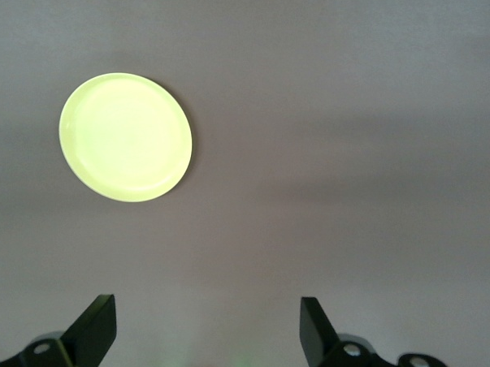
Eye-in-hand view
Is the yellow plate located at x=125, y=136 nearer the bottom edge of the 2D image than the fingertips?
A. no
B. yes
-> A
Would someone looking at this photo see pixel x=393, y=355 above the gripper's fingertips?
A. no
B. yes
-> A
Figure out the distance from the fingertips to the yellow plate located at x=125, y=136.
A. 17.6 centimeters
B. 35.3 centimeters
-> B
